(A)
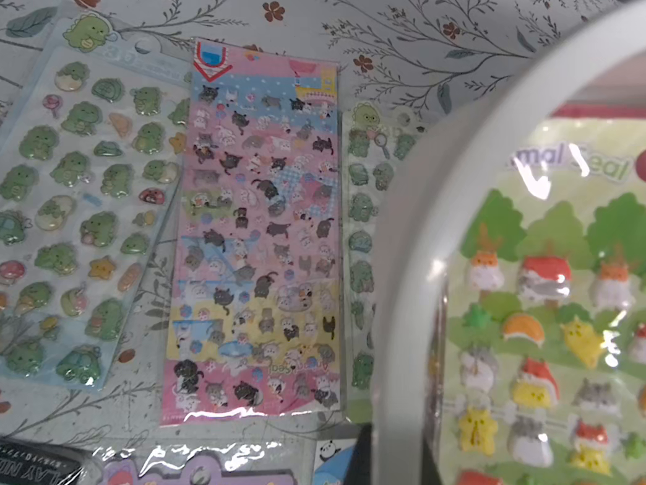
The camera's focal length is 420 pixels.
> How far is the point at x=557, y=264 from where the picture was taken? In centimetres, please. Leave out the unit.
10.1
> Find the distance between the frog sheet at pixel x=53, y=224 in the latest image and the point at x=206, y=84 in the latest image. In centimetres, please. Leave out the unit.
11.4
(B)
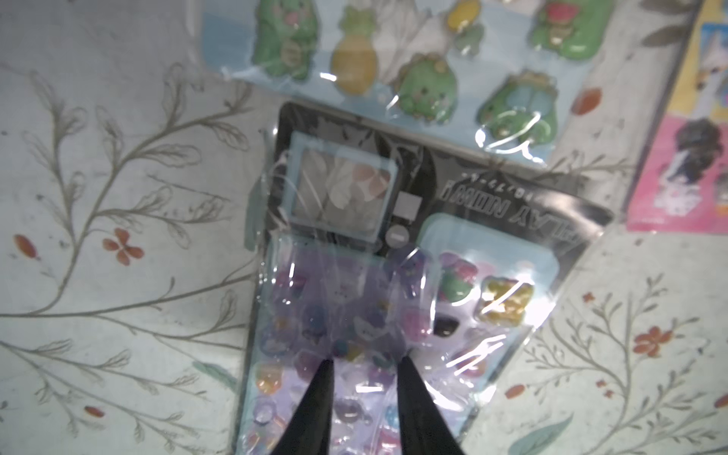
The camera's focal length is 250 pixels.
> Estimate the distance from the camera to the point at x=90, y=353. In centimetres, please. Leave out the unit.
9.8
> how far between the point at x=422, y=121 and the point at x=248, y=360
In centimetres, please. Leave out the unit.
9.8
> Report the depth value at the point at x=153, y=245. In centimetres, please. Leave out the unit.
8.3
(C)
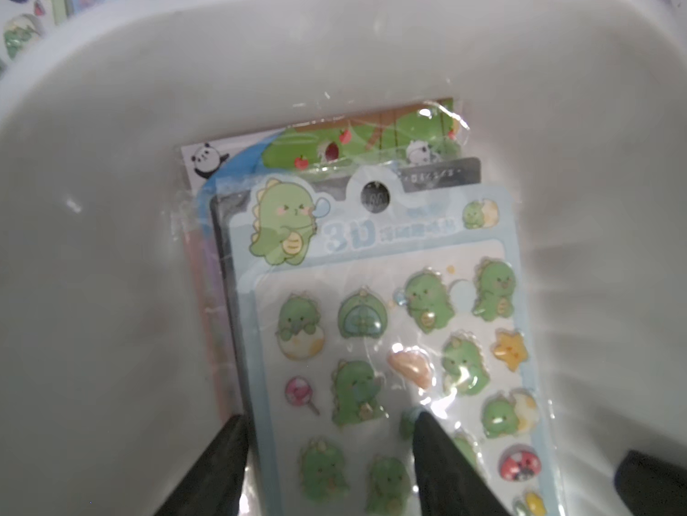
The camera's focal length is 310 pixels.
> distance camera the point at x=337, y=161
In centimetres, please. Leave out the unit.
9.2
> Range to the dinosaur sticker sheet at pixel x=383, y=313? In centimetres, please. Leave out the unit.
8.7
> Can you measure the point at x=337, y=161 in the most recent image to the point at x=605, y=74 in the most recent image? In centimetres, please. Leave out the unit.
6.8
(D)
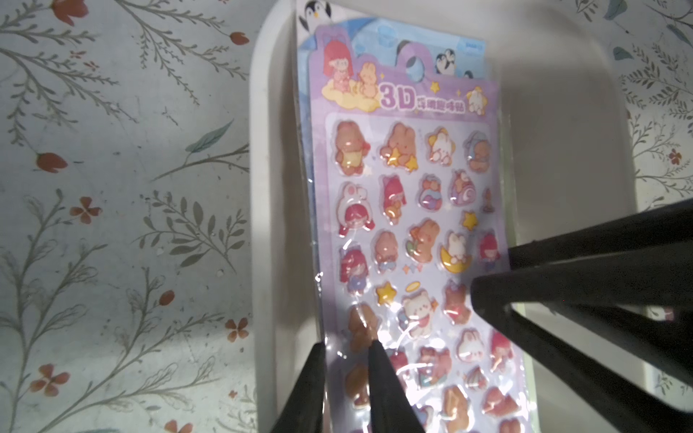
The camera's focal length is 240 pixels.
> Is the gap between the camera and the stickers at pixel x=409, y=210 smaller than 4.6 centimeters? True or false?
False.
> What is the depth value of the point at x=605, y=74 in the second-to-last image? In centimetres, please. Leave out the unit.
7.6
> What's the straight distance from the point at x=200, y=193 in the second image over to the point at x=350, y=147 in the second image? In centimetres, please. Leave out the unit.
4.7
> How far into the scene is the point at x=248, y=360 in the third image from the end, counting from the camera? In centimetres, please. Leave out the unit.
9.6
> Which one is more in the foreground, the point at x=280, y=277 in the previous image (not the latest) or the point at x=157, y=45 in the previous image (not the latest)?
point at x=157, y=45 in the previous image (not the latest)
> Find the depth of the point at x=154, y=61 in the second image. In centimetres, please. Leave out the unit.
6.6
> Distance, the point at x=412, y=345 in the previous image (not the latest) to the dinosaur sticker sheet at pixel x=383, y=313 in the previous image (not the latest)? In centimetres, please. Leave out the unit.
1.2
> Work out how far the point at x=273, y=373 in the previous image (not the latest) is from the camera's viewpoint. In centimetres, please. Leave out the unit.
8.1
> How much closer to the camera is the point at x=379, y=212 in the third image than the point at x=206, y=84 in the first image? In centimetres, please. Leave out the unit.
19.1
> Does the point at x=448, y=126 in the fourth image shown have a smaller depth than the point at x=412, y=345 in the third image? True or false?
False.
